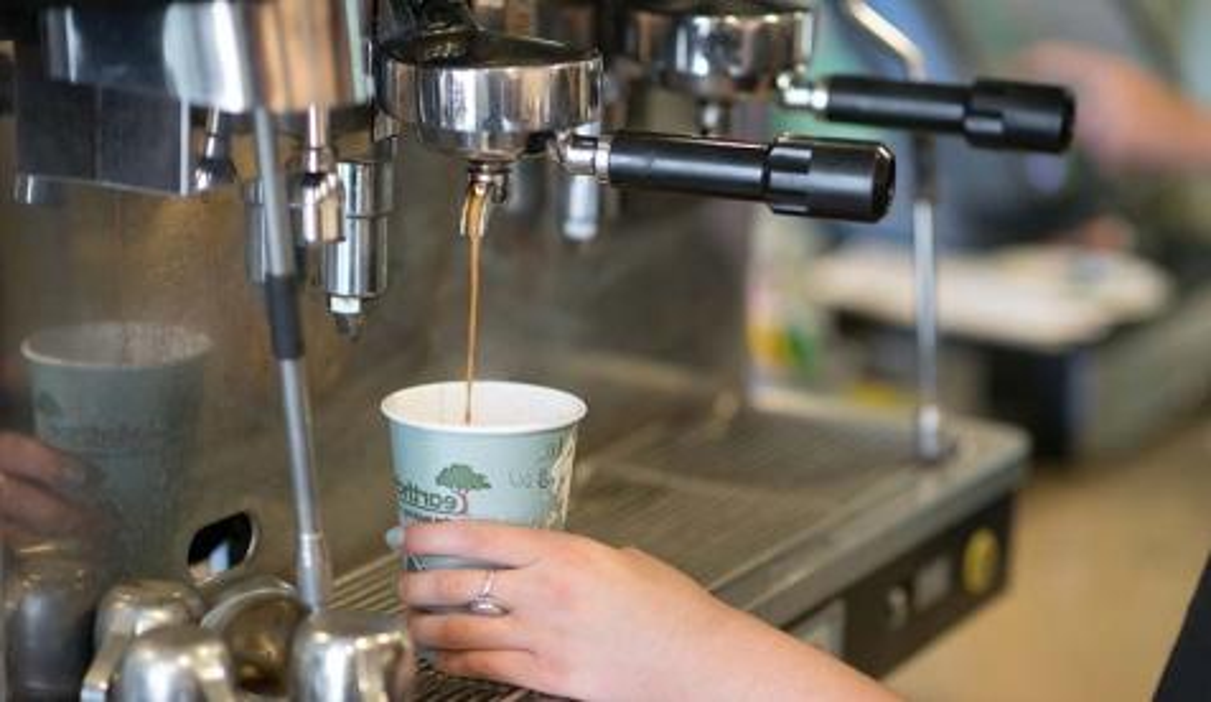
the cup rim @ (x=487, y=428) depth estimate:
1.2 m
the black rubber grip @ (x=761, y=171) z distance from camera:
1.2 m
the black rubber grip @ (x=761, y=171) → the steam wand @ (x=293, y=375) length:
0.2 m
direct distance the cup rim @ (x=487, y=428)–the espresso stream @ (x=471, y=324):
0.1 m
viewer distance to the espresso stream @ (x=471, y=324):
1.3 m
